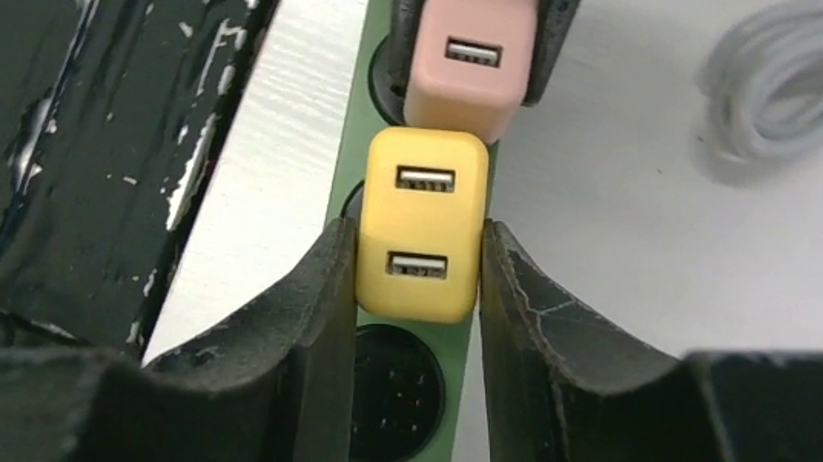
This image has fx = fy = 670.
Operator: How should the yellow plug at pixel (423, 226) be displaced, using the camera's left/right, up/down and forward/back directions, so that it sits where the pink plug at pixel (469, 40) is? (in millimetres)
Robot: right 10 millimeters / up 40 millimeters / forward 12 millimeters
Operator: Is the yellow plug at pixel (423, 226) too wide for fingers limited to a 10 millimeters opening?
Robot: yes
